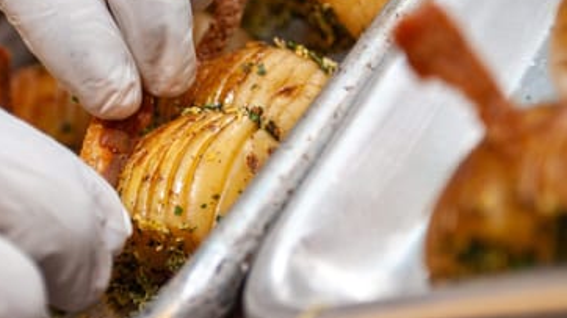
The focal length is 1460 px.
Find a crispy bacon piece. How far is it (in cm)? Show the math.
Pixel: (453, 63)
Endpoints: (408, 16), (511, 127)
Apparent size = √((511 - 408)² + (127 - 16)²) = 151 px
Physical size ≈ 4.5 cm
Distance from the camera = focal length × physical size / apparent size = 1460 × 4.5 / 151 = 43.5 cm
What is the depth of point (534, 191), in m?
0.42
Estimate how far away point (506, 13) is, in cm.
53.0
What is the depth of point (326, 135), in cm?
50.9
